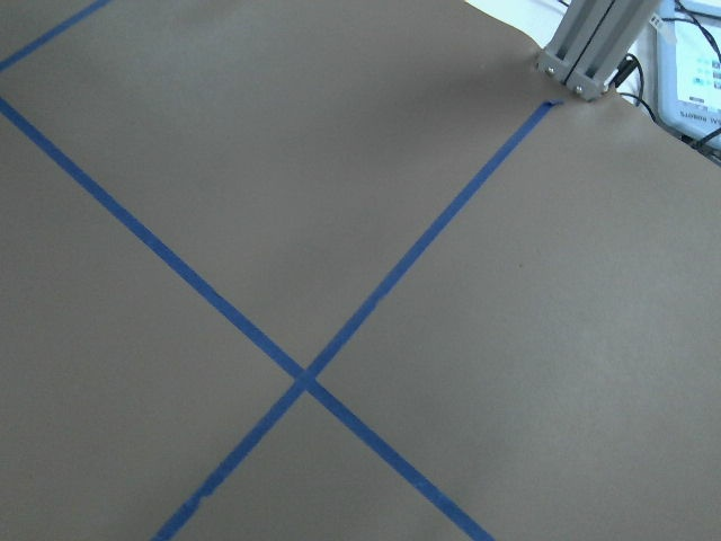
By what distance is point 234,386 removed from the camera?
376 millimetres

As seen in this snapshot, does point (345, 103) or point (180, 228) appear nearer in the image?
point (180, 228)

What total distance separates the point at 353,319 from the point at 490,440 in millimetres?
133

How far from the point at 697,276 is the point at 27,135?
584 millimetres

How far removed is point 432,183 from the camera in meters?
0.456

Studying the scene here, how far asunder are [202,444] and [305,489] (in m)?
0.078

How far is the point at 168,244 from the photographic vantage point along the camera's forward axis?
1.365 feet

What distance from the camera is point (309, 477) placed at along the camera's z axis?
0.356 m

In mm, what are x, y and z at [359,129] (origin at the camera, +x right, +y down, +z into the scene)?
(-2, -127, 473)

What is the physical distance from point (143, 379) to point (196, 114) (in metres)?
0.237

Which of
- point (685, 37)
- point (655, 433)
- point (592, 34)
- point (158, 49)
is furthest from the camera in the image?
point (685, 37)

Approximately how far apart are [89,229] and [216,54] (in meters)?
0.206

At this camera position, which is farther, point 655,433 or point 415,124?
point 415,124

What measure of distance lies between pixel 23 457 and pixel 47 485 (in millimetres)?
26

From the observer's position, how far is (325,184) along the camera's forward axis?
448 mm

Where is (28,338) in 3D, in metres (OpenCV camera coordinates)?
(-0.243, 0.051, 0.379)

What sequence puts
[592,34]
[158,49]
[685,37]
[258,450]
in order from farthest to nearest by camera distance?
[685,37]
[158,49]
[592,34]
[258,450]

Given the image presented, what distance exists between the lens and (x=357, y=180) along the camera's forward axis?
452mm

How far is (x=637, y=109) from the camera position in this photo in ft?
1.652

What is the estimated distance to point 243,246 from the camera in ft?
1.378

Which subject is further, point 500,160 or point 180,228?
point 500,160

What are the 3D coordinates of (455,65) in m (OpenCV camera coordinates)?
(0.092, -0.199, 0.511)

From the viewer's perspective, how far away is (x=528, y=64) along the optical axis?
0.518m
